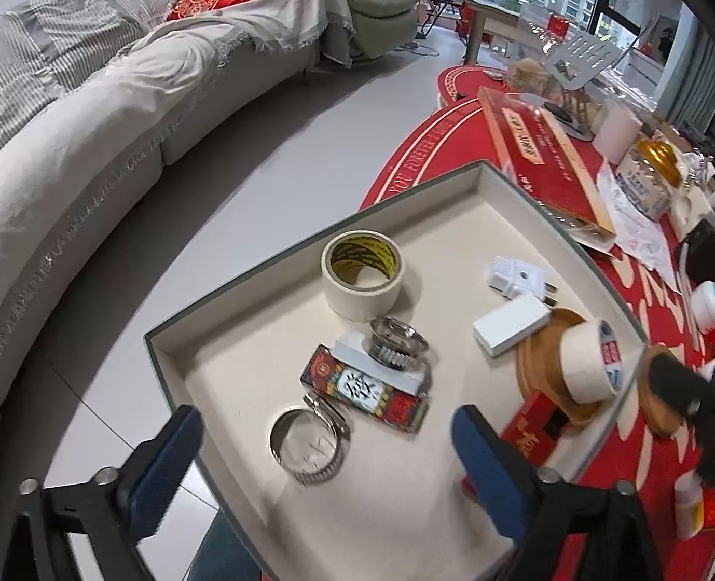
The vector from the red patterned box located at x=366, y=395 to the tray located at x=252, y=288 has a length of 4 inches.
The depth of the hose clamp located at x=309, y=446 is 6 inches.
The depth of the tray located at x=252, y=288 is 7 inches.
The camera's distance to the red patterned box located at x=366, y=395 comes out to 6 inches.
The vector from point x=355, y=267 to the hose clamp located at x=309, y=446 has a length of 5 inches.
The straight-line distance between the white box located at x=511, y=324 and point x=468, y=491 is 4 inches.
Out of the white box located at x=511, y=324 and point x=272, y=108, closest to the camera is the white box located at x=511, y=324.
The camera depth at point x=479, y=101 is 16 inches.
